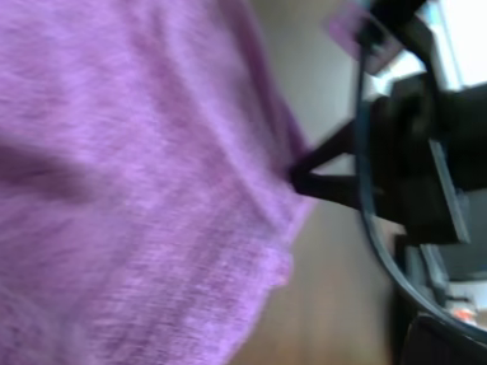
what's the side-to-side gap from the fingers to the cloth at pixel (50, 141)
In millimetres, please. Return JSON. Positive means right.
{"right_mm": -47}

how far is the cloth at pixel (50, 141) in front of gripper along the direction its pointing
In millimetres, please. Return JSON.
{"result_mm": 46}

